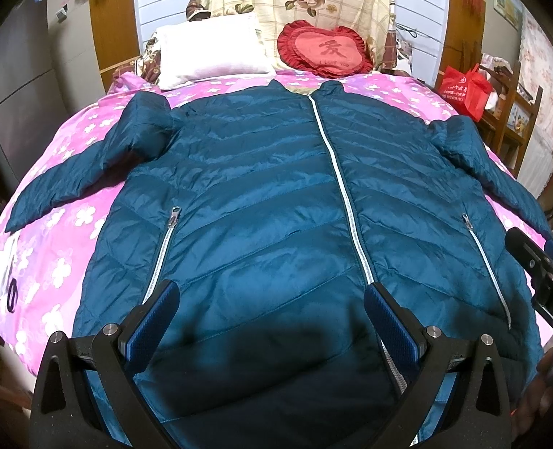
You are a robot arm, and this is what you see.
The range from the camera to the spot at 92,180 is 24.4 cm.
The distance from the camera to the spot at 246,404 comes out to 10.3 cm.
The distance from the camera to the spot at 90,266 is 16.1 cm.
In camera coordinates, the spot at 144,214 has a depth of 20.9 cm.
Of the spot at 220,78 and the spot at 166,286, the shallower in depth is the spot at 166,286.
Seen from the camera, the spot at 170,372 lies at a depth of 11.4 cm.
